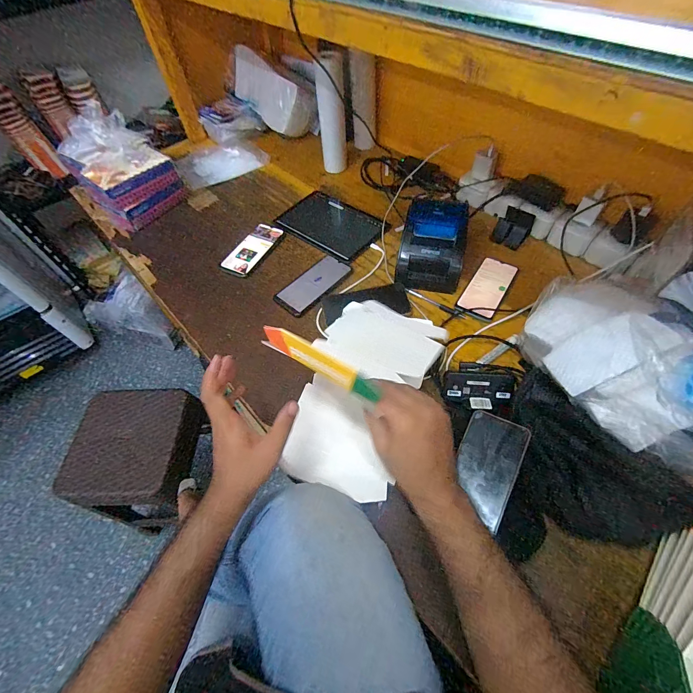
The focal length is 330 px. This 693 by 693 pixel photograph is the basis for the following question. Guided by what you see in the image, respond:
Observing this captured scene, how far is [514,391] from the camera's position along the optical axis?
500 mm

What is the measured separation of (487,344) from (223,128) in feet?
3.213

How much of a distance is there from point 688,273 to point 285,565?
1.974 ft

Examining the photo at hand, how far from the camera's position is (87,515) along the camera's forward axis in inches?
47.06

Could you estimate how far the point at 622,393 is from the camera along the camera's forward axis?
1.311 feet

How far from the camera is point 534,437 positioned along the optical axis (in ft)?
1.521

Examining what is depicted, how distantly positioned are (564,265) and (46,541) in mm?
1769

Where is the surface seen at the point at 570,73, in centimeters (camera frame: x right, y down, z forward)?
(20.4, -24.8, 30.0)

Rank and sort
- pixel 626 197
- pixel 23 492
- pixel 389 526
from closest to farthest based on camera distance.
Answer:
pixel 389 526 → pixel 626 197 → pixel 23 492

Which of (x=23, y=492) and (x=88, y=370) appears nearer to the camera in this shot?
(x=23, y=492)

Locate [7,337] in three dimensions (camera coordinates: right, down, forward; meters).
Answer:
(-1.392, -0.038, 1.353)

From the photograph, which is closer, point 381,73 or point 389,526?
point 389,526

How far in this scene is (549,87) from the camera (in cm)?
31.6

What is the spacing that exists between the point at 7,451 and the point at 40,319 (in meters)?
0.554

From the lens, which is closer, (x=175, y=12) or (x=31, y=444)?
(x=175, y=12)

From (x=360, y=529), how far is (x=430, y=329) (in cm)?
33.1

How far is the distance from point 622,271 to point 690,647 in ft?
1.862

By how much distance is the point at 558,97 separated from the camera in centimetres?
31.6

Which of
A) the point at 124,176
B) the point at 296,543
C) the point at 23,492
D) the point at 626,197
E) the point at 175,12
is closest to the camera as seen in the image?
the point at 296,543

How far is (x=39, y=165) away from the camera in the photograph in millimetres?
1283

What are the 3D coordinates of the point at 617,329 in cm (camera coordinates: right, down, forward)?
(34.4, -2.1, 41.8)

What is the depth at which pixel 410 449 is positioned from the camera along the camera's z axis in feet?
1.159

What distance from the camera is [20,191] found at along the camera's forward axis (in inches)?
50.17
